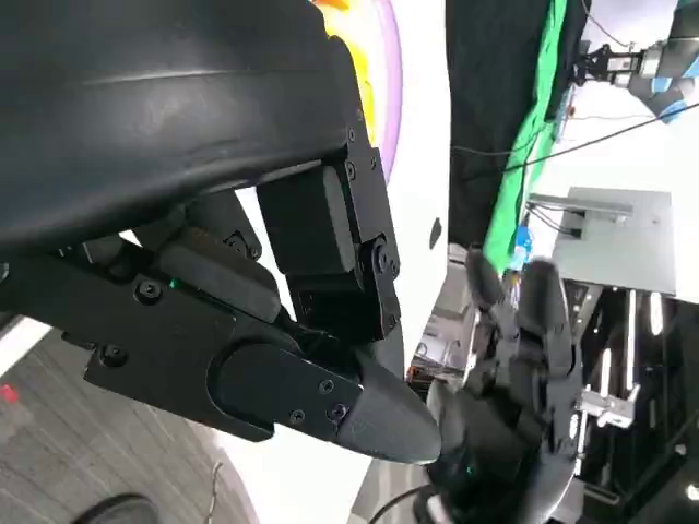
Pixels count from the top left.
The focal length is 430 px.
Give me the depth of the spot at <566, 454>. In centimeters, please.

Approximately 21.3 centimeters.

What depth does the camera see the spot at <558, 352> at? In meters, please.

It's about 0.206 meters away.

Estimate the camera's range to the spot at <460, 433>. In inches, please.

Approximately 9.1 inches.

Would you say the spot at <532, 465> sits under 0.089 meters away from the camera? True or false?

false

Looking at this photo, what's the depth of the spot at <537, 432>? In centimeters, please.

It's about 21.1 centimeters away.

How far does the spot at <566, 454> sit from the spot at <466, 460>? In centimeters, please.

Roughly 5.0 centimeters.

